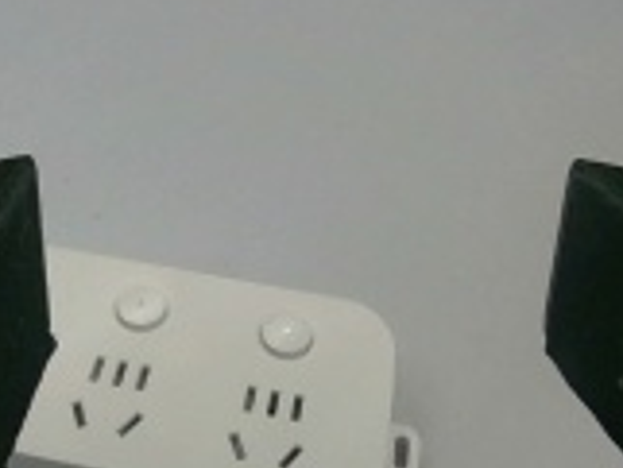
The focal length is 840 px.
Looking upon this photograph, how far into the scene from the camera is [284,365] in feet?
0.76

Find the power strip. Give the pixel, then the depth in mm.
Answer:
[195, 404], 220 mm

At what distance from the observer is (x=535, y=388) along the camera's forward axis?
27.1 cm

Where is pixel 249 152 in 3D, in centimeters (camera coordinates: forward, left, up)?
(33.3, 2.5, 3.2)

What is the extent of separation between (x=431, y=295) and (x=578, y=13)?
19.8cm

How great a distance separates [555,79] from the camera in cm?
38.2

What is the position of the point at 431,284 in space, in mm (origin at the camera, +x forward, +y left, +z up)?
(296, -41, -18)

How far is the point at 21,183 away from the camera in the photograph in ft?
0.32

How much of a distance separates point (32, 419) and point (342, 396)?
0.269 ft

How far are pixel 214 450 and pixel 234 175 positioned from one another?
0.14m

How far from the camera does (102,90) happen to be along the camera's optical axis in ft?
1.15

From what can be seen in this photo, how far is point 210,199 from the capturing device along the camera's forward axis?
0.31 meters

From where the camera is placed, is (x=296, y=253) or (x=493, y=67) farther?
(x=493, y=67)

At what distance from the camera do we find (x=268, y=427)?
21.8 cm

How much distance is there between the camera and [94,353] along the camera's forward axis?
227 millimetres

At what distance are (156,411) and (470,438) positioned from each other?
9.8 cm

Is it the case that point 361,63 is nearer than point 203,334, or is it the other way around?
point 203,334

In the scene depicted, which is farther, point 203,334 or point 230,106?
point 230,106
